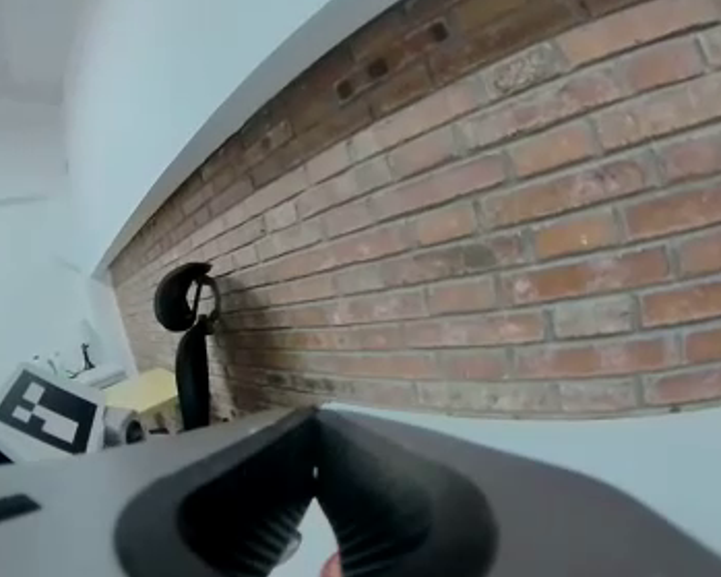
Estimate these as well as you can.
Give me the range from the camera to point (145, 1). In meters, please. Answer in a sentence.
From where the picture was taken, point (145, 1) is about 0.579 m away.

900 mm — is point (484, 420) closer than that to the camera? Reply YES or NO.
YES.

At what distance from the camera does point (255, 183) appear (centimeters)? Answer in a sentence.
Point (255, 183) is at a depth of 68.1 cm.

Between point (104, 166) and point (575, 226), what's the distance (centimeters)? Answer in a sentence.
The straight-line distance between point (104, 166) and point (575, 226) is 155.5 cm.

